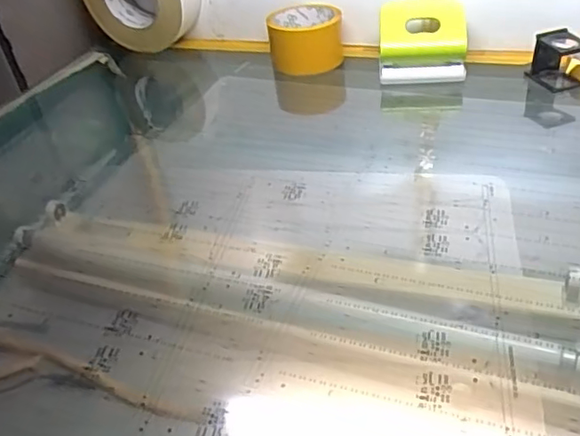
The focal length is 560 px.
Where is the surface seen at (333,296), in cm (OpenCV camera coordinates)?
(3.1, 5.5, 39.1)

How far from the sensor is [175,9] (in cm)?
74.9

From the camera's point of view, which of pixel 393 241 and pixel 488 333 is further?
pixel 393 241

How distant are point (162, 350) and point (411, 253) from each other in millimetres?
190

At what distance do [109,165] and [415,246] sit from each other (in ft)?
2.079

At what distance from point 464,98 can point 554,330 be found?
1.281 feet

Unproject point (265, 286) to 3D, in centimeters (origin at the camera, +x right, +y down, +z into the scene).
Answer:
(-1.7, 5.0, 40.9)

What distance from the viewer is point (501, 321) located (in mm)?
354

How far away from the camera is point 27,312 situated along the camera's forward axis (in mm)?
620

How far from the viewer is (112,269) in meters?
0.450

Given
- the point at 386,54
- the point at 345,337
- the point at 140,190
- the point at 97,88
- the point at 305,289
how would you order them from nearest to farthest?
the point at 345,337 → the point at 305,289 → the point at 386,54 → the point at 97,88 → the point at 140,190

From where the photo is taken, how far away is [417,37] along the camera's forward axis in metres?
0.641

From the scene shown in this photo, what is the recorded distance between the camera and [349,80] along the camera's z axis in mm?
757

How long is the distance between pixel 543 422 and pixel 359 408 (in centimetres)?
10.2

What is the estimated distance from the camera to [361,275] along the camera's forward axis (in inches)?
15.96

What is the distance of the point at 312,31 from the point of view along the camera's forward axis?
2.273ft

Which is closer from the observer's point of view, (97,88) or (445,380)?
(445,380)

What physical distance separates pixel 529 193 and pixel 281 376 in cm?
26.4

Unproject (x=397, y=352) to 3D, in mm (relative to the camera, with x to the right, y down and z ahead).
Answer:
(68, 85, 348)

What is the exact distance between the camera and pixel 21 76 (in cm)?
103.9

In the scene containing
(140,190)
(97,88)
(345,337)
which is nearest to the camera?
(345,337)

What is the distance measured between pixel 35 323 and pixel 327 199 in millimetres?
347

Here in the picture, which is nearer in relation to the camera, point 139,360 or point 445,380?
point 445,380
